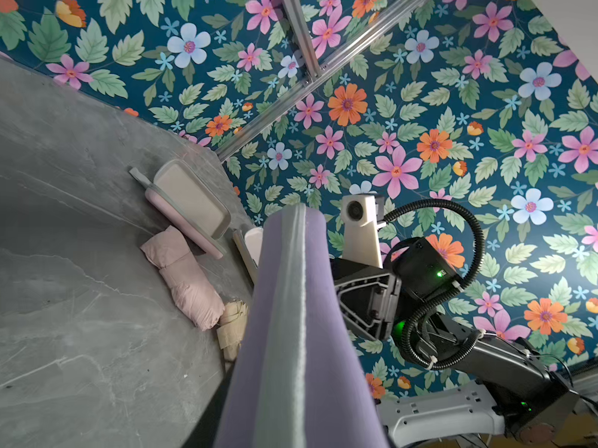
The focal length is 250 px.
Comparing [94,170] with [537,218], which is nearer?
[94,170]

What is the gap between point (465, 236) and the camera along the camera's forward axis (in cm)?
72.0

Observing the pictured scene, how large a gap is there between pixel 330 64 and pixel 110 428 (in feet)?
2.89

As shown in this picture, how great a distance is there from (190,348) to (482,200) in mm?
785

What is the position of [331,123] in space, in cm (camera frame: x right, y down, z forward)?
(10.2, -30.0, 80.5)

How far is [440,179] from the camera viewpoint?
0.73m

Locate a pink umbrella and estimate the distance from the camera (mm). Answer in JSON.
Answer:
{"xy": [190, 286], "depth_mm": 380}

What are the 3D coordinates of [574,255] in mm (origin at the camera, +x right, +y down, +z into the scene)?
(704, 75, 657)

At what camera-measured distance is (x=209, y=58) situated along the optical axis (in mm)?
543

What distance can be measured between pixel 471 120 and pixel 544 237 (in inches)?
13.61

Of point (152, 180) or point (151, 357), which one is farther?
point (152, 180)

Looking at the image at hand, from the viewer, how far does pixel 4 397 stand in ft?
0.64

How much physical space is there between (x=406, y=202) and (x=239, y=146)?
22.26 inches

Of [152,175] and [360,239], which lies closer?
[360,239]

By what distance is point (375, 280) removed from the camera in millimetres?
233

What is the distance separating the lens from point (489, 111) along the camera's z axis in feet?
2.27

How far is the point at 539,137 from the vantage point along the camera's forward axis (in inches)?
26.23

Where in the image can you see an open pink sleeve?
(186, 202)

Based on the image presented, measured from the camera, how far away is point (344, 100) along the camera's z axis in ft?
2.60
